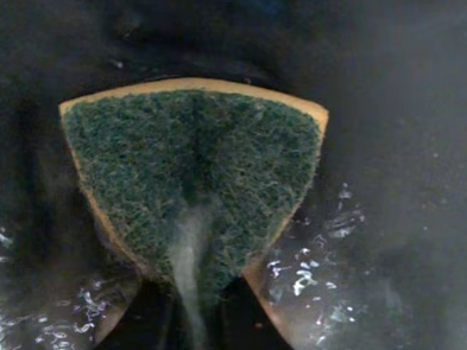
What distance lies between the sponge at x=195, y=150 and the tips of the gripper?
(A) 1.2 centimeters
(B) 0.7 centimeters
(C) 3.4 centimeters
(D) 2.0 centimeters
C
